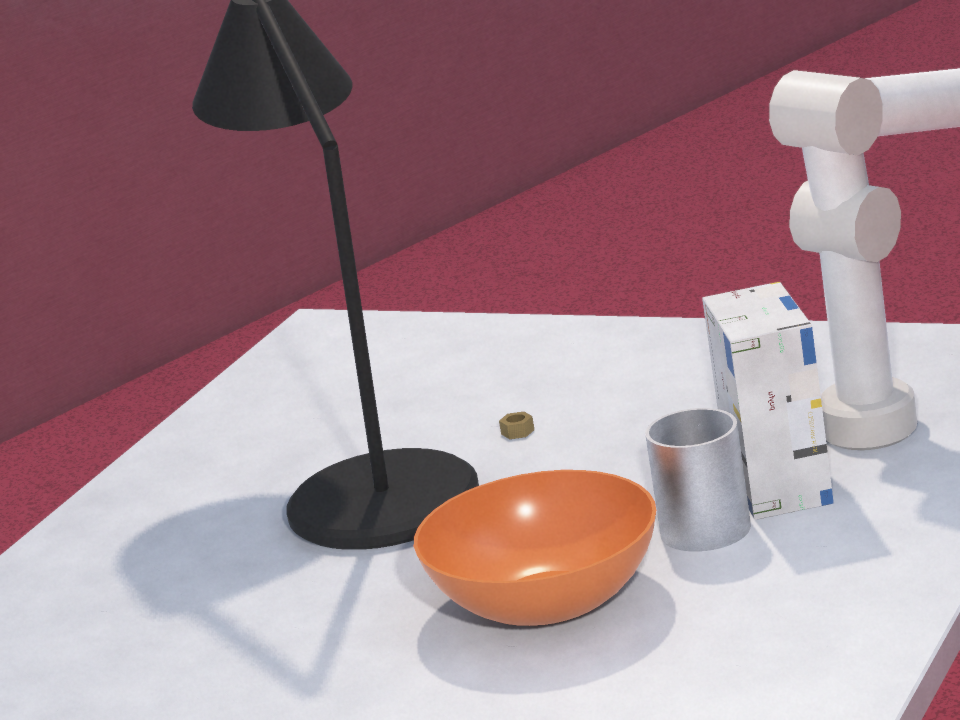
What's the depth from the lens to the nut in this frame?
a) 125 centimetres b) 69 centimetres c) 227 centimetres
c
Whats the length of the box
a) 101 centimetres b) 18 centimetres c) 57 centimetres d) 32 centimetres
b
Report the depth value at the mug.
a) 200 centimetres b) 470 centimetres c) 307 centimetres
a
